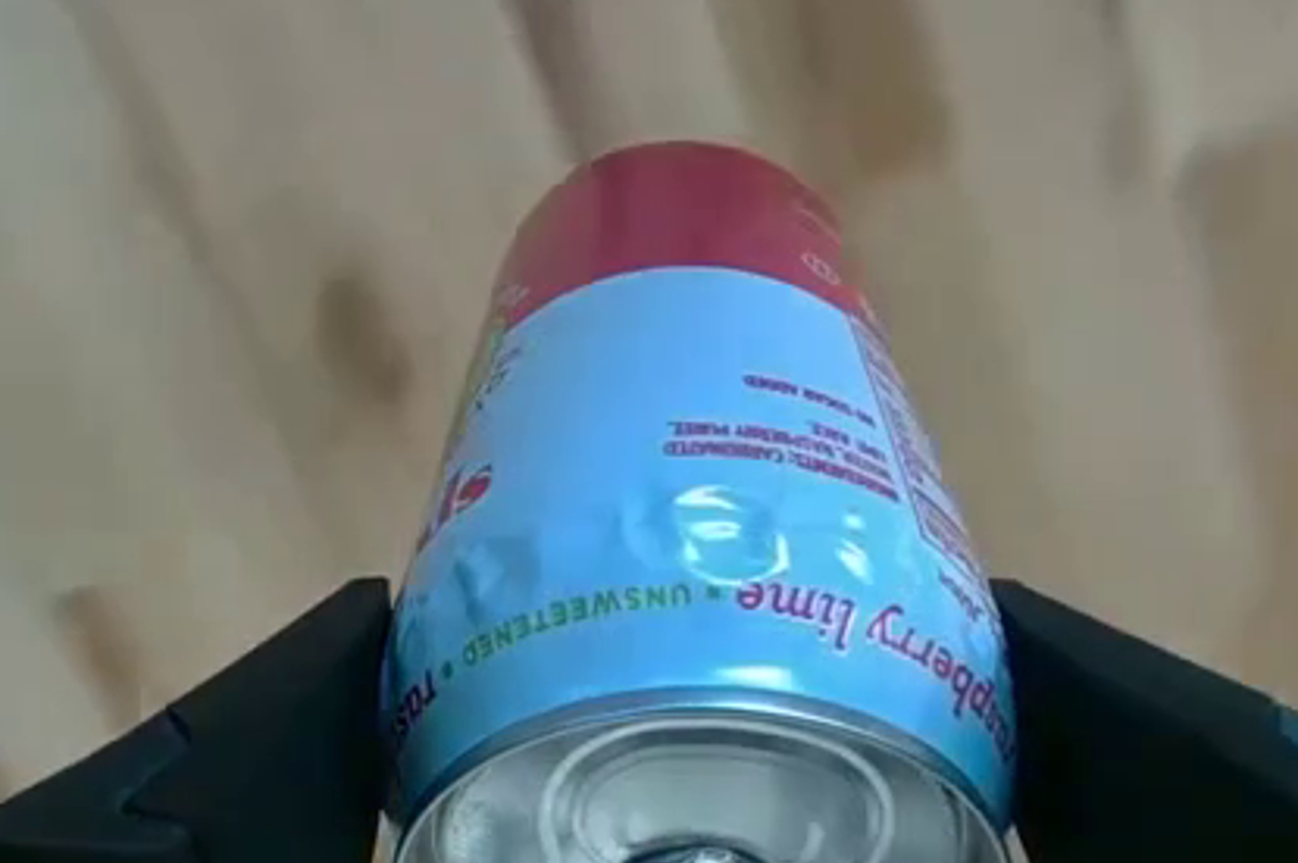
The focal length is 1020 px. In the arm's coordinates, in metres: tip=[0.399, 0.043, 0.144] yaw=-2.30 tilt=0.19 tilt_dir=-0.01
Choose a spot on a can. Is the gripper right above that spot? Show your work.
Can: pixel (699, 708)
Spot straight below the gripper: (709, 622)
Offset right in the image ≈ 0.000 m
Offset up in the image ≈ 0.006 m (as if seen from straight overhead; perspective puts the point's pixel below the landing spot)
Image right, in the arm's axes = (cos(yaw), sin(yaw)) = (cos(-2.30), sin(-2.30)) = (-0.666, -0.746)
Image up, in the arm's axes = (-sin(yaw), cos(yaw)) = (0.746, -0.666)
Move = offset right · image right + offset up · image up = 0.000 · (-0.666, -0.746) + 0.006 · (0.746, -0.666) = (0.004, -0.004) m
New position = tip + move = (0.399, 0.043) + (0.004, -0.004) = (0.403, 0.039) m
Distance to move = √(0.004² + (-0.004)²) = 0.006 m
Lined up (within 0.02 m)? 0.006 < 0.02, so yes
